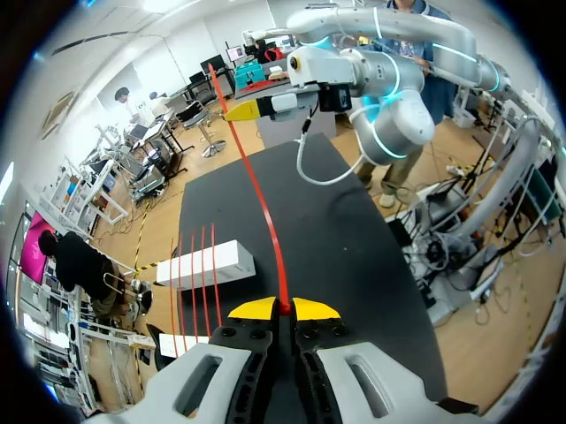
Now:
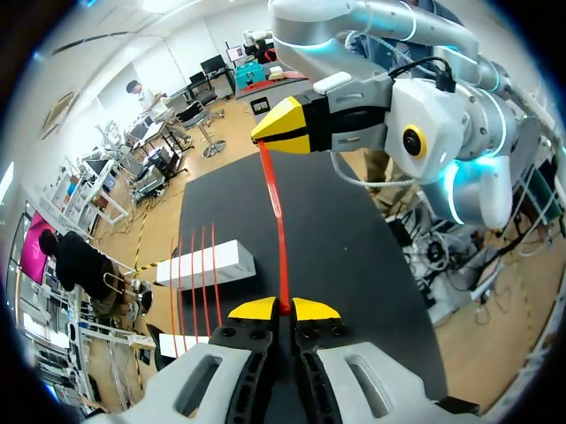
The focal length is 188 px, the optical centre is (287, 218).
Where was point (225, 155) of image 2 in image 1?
[225, 155]
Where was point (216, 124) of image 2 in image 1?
[216, 124]
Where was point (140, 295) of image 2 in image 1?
[140, 295]
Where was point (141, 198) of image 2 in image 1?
[141, 198]
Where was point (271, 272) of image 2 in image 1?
[271, 272]
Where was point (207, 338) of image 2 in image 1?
[207, 338]
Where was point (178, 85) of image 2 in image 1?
[177, 85]
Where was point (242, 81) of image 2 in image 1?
[242, 81]
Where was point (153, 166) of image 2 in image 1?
[153, 166]
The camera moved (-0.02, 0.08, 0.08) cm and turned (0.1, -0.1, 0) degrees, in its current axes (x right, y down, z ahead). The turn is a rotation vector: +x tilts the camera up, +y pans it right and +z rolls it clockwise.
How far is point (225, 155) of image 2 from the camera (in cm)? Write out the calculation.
In image 1: (225, 155)
Lens distortion: small
Corrected for the turn = (225, 155) rotated by (-0.1, 0.1, 0) degrees = (225, 155)
Parallax in x = 225 - 225 = 0 px, too small to triangulate
Estimated depth ≈ 228.3 cm
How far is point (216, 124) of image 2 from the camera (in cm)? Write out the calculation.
In image 1: (216, 124)
Lens distortion: too large to triangulate
Estimated depth ≈ 294.4 cm
